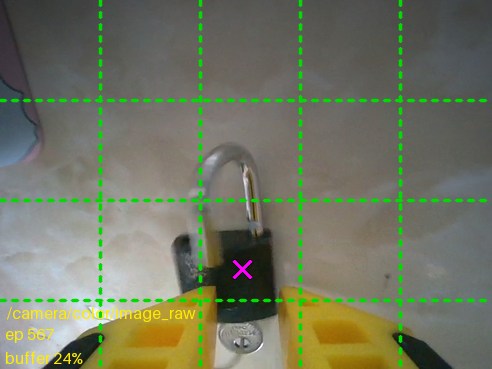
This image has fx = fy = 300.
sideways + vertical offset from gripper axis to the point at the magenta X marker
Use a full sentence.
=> To center the point at the magenta X marker on the tool axis, the gripper moves 0.2cm to the left and 0.9cm up.
